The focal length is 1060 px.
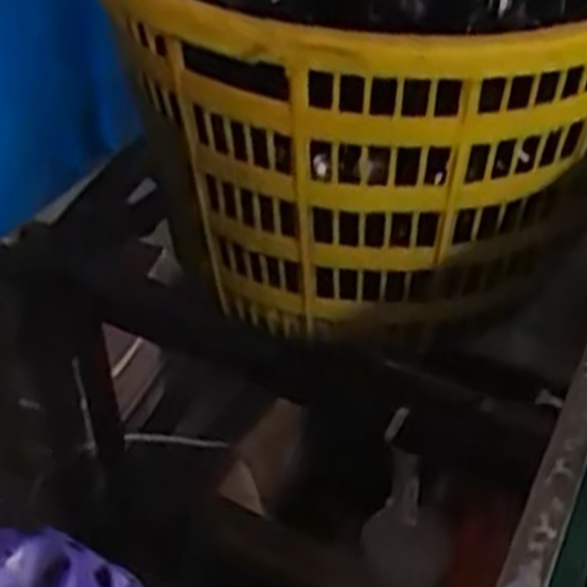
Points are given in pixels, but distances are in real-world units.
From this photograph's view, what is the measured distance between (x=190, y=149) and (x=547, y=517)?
0.469 m

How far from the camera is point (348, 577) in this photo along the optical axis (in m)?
1.083

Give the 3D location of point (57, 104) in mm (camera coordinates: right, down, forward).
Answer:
(-250, -198, 1184)

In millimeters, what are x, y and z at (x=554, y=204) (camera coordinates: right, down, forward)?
(201, -68, 818)

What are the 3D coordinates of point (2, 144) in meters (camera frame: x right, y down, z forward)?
(-0.331, -0.167, 1.267)

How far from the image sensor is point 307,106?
71.7 centimetres

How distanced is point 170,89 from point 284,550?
1.719 feet

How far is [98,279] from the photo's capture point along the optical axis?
1.018 m

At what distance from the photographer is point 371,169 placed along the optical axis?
2.562 ft

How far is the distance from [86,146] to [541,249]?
57.4 cm

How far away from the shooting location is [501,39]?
0.675 metres

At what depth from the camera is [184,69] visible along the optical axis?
0.772m

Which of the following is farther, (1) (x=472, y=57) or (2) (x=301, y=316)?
(2) (x=301, y=316)

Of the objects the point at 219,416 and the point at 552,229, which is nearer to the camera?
the point at 552,229

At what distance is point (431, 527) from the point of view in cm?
90.6

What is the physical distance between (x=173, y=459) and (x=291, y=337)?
382 mm

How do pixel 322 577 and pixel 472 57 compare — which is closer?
pixel 472 57

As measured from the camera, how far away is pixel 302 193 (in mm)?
772

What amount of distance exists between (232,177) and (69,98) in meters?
0.428

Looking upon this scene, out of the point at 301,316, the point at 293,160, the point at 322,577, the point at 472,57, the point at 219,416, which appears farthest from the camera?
the point at 219,416

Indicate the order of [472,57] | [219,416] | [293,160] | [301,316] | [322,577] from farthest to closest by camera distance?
1. [219,416]
2. [322,577]
3. [301,316]
4. [293,160]
5. [472,57]

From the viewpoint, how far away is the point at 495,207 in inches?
30.64

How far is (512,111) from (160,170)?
0.334 meters
